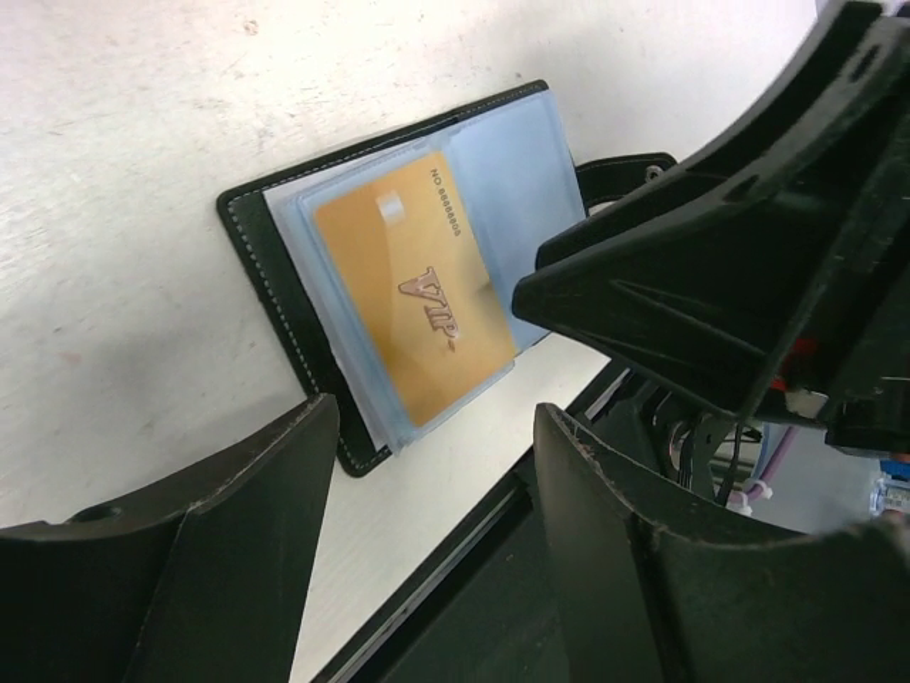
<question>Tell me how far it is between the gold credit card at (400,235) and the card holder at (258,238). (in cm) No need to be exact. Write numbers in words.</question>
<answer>Five centimetres</answer>
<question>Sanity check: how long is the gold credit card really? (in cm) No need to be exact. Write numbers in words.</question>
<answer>Eight centimetres</answer>
